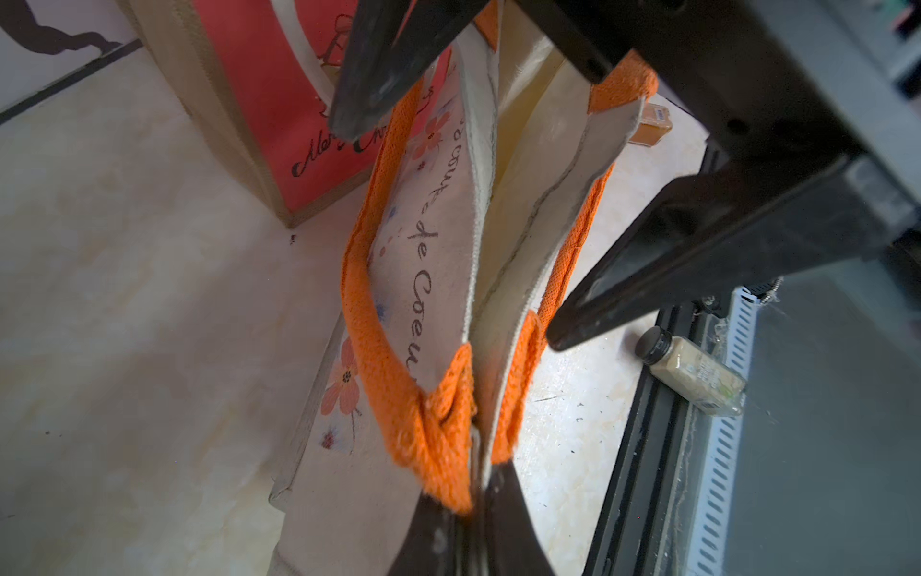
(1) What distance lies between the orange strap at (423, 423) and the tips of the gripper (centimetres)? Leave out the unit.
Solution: 3
